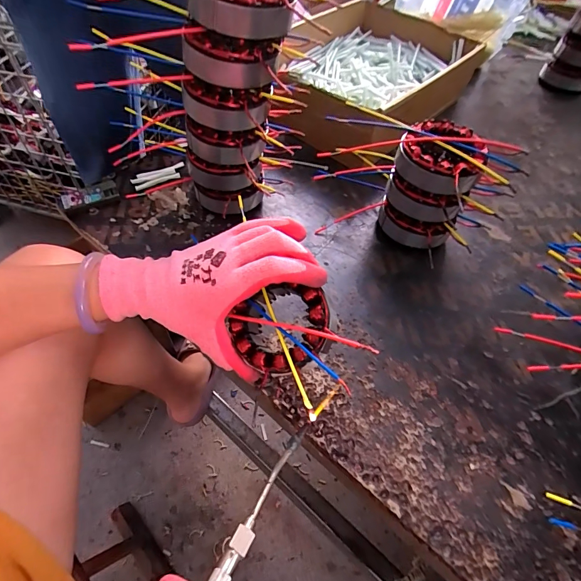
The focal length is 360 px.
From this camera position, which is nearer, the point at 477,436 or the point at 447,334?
the point at 477,436

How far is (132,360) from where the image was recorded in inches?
18.15

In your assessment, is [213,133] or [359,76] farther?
[359,76]

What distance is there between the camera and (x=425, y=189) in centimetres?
37.9

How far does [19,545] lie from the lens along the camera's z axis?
0.297 meters

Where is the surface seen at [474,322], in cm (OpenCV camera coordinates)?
(19.4, 3.5, 39.7)

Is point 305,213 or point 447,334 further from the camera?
point 305,213

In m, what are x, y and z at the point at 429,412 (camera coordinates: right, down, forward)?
(0.125, 0.111, 0.335)

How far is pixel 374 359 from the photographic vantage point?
36.1cm

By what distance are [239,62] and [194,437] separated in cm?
77.4

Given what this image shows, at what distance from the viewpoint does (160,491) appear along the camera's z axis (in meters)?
0.750

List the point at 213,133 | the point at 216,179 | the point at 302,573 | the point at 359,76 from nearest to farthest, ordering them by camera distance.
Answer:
1. the point at 213,133
2. the point at 216,179
3. the point at 359,76
4. the point at 302,573

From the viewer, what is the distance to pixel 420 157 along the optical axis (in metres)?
0.366

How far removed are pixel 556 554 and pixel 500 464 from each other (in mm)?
65

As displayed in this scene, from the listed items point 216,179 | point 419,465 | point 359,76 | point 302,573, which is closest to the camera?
point 419,465

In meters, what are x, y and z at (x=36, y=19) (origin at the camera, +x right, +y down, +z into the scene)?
(-0.355, -0.378, 0.486)

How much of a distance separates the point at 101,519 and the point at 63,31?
2.786 feet

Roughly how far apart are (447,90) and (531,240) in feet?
0.880

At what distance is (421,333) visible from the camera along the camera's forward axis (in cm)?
38.3

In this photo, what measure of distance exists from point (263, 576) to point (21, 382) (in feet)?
2.063

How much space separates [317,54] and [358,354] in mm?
536

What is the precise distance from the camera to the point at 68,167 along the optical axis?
908 millimetres

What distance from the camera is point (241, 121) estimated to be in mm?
343
